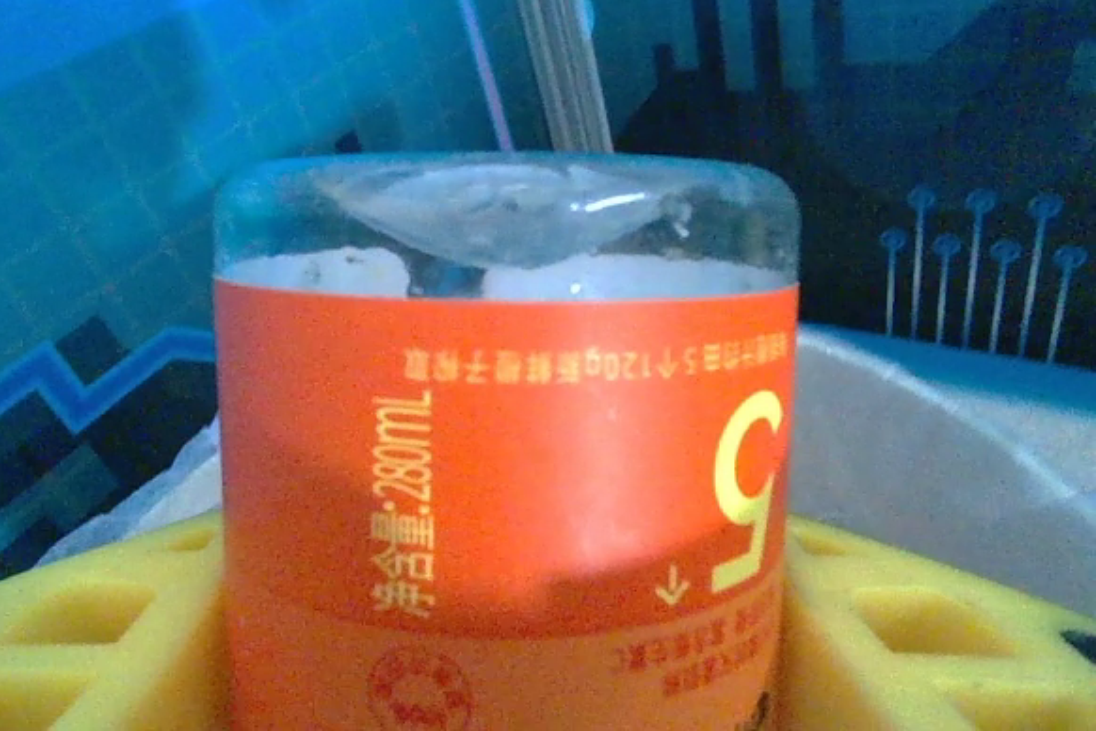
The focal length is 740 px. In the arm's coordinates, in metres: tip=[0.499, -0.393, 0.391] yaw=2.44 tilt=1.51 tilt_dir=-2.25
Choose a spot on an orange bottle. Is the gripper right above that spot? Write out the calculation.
Orange bottle: pixel (503, 449)
Where the gripper would land: (503, 547)
Error right in the image ≈ 0.010 m
Error up in the image ≈ -0.021 m, after correcting for the viewing angle (in raw pixels, the point is above the landing spot)
Image right, in the arm's axes = (cos(yaw), sin(yaw)) = (cos(2.44), sin(2.44)) = (-0.764, 0.645)
Image up, in the arm's axes = (-sin(yaw), cos(yaw)) = (-0.645, -0.764)
Move = error right × image right + error up × image up = 0.010 × (-0.764, 0.645) + (-0.021) × (-0.645, -0.764) = (0.006, 0.022) m
Goal = tip + move = (0.499, -0.393) + (0.006, 0.022) = (0.505, -0.371) m
Distance to move = √(0.006² + 0.022²) = 0.023 m
Lined up (within 0.02 m)? 0.023 ≥ 0.02, so no
